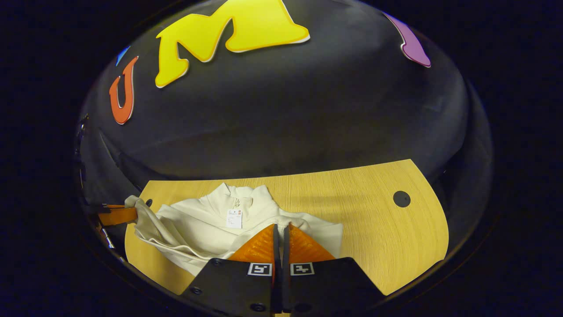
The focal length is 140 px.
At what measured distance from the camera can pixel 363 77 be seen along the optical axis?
20.0cm

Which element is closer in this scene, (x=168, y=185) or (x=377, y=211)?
(x=377, y=211)

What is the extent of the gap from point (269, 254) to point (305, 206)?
0.230m

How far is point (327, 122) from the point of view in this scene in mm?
284

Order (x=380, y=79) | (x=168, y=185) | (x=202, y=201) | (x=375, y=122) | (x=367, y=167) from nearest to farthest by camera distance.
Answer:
1. (x=380, y=79)
2. (x=375, y=122)
3. (x=202, y=201)
4. (x=367, y=167)
5. (x=168, y=185)

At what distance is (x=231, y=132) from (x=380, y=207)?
15.70 inches

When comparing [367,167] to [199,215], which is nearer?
[199,215]

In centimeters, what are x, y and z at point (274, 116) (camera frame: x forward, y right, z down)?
(27.8, -1.7, -10.8)

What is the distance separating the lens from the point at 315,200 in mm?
307

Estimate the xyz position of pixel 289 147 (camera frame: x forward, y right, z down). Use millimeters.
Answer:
(334, 16, -39)

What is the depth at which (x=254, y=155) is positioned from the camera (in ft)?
1.152

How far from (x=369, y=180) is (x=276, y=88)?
33.3 centimetres

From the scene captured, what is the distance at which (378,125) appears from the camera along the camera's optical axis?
0.276 meters

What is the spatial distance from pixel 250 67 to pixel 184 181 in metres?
0.464

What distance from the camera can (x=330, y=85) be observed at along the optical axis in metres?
0.223

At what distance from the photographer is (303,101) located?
0.252 metres

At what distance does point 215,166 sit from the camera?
1.260ft

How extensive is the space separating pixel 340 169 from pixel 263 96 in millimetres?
299

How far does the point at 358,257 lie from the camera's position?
0.176 m

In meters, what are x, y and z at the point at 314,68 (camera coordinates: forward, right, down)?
(0.201, 0.059, -0.195)

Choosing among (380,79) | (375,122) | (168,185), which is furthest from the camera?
(168,185)

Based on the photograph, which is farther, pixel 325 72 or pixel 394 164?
pixel 394 164

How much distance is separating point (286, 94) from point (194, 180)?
442mm
